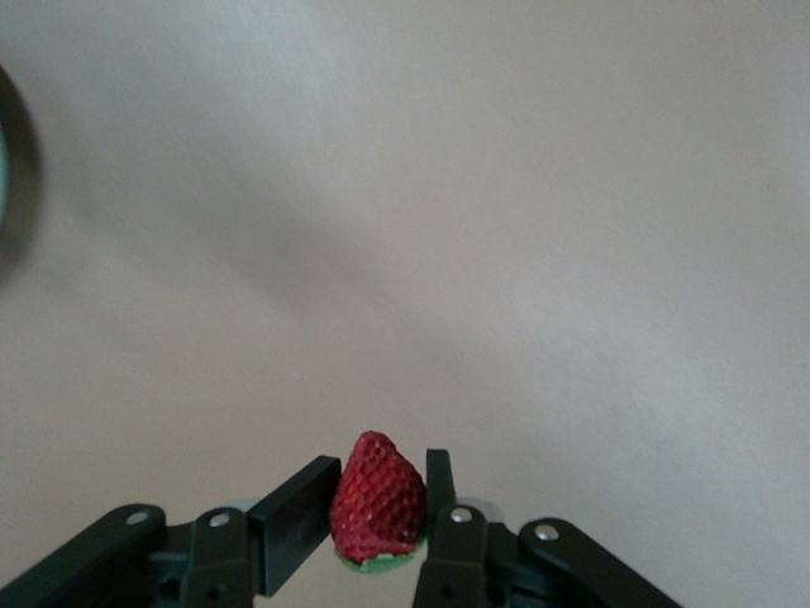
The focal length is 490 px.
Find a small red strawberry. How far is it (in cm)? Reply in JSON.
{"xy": [379, 507], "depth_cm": 13.0}
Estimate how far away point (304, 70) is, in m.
0.29
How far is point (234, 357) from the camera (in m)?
0.32
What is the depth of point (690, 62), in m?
0.28
